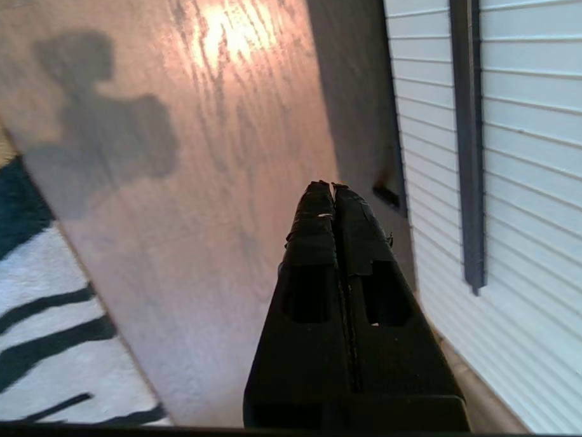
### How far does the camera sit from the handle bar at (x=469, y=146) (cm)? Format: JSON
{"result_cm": 34.3}

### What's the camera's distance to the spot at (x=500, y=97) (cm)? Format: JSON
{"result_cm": 30.3}

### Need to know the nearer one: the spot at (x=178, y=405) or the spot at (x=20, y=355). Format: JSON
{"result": "spot at (x=20, y=355)"}

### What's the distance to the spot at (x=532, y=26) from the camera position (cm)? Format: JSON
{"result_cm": 25.8}

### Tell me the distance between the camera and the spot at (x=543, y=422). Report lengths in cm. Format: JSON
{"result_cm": 39.1}

